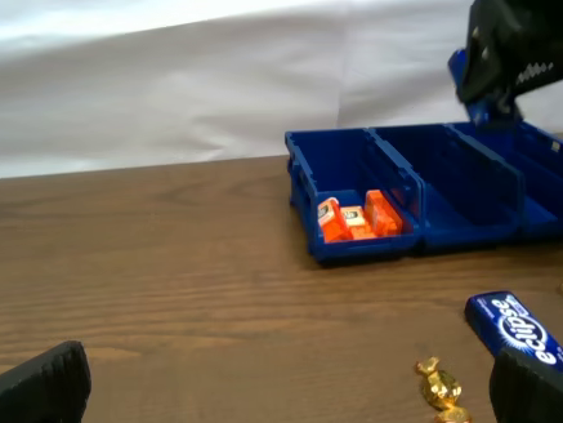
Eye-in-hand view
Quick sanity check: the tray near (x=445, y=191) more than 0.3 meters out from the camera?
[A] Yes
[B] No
[A]
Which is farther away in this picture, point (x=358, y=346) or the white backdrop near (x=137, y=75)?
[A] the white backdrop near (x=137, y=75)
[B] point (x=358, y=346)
[A]
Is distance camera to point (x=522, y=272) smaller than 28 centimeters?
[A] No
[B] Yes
[A]
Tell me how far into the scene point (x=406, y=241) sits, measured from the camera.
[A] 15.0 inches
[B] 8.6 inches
[A]
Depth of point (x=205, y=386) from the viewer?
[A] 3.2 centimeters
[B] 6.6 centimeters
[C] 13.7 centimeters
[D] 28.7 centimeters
[D]
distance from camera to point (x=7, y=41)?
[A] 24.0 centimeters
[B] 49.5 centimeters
[B]
